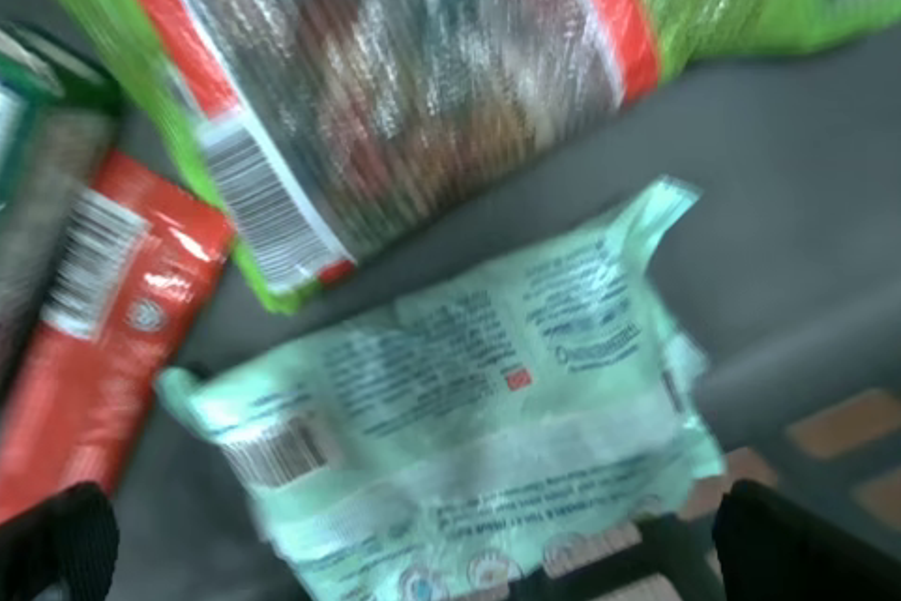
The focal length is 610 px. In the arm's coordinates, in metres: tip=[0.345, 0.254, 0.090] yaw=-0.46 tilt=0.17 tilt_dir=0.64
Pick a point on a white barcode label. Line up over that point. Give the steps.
White barcode label: pixel (107, 225)
Spot straight below the gripper: (397, 363)
Offset right in the image ≈ -0.067 m
Offset up in the image ≈ 0.035 m
Image right, in the arm's axes = (cos(yaw), sin(yaw)) = (cos(-0.46), sin(-0.46)) = (0.896, -0.444)
Image up, in the arm's axes = (-sin(yaw), cos(yaw)) = (0.444, 0.896)
Move = offset right × image right + offset up × image up = -0.067 × (0.896, -0.444) + 0.035 × (0.444, 0.896) = (-0.044, 0.061) m
New position = tip + move = (0.345, 0.254) + (-0.044, 0.061) = (0.301, 0.315) m
Distance to move = √((-0.044)² + 0.061²) = 0.075 m
Lined up before moving (within 0.02 m)? 0.075 ≥ 0.02, so no
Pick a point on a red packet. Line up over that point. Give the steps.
Red packet: pixel (148, 238)
Spot straight below the gripper: (397, 363)
Offset right in the image ≈ -0.058 m
Offset up in the image ≈ 0.032 m
Image right, in the arm's axes = (cos(yaw), sin(yaw)) = (cos(-0.46), sin(-0.46)) = (0.896, -0.444)
Image up, in the arm's axes = (-sin(yaw), cos(yaw)) = (0.444, 0.896)
Move = offset right × image right + offset up × image up = -0.058 × (0.896, -0.444) + 0.032 × (0.444, 0.896) = (-0.038, 0.054) m
New position = tip + move = (0.345, 0.254) + (-0.038, 0.054) = (0.307, 0.308) m
Distance to move = √((-0.038)² + 0.054²) = 0.066 m
Lined up before moving (within 0.02 m)? 0.066 ≥ 0.02, so no
